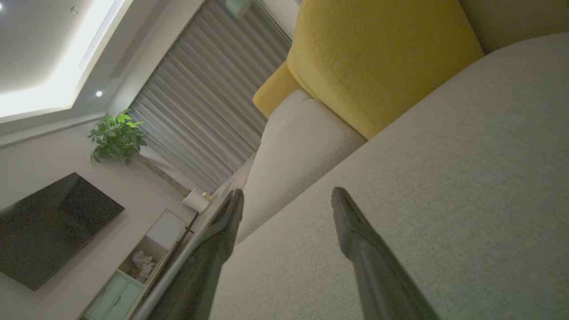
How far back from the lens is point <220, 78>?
357.6 centimeters
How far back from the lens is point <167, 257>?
250.1 centimeters
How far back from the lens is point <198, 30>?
329.9 centimeters
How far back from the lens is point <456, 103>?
32.1 centimeters
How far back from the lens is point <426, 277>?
18.8 centimeters
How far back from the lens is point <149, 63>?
342.8 centimeters
